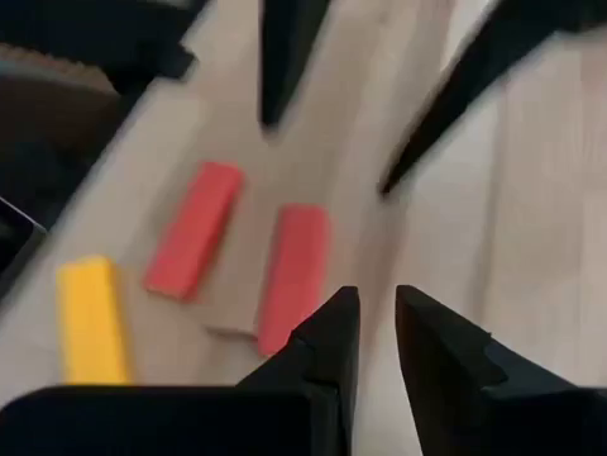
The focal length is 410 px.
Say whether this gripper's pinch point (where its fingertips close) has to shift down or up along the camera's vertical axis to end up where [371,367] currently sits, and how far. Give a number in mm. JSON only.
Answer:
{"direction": "down", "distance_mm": 44}

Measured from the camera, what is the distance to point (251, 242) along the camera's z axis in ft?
0.720

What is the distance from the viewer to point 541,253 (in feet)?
0.658

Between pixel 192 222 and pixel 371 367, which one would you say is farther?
pixel 192 222

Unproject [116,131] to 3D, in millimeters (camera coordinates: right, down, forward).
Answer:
(-116, -61, 267)

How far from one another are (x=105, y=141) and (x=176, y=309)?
125mm

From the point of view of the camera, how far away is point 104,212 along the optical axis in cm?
23.8

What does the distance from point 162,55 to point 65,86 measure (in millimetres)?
69

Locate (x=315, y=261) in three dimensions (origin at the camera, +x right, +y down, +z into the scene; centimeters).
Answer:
(0.6, 1.6, 19.9)

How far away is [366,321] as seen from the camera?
0.194 meters

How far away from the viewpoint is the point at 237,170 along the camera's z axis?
22.8 centimetres

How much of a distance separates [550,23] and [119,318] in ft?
0.656

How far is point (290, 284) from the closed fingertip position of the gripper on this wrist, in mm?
90

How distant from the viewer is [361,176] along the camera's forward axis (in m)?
0.234

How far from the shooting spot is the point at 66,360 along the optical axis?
18.5 centimetres

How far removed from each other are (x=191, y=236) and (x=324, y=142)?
9.6cm

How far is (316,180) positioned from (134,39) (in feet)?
0.603

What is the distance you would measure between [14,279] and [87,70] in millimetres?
162

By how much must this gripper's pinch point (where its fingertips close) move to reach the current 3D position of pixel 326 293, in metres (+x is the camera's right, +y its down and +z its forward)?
(-0.009, 0.013, 0.095)

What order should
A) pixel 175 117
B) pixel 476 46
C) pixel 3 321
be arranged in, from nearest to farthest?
pixel 476 46
pixel 3 321
pixel 175 117

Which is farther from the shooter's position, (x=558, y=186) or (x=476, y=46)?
(x=558, y=186)

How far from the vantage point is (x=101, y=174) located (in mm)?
251

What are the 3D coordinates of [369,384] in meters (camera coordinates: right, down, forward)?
(0.030, 0.070, 0.180)

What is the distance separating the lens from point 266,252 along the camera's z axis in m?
0.216

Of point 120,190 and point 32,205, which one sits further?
point 120,190

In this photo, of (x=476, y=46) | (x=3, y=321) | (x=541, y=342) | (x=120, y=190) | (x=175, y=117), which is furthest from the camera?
(x=175, y=117)

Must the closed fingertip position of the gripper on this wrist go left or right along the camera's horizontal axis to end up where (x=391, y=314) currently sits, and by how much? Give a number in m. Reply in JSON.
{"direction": "right", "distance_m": 0.022}
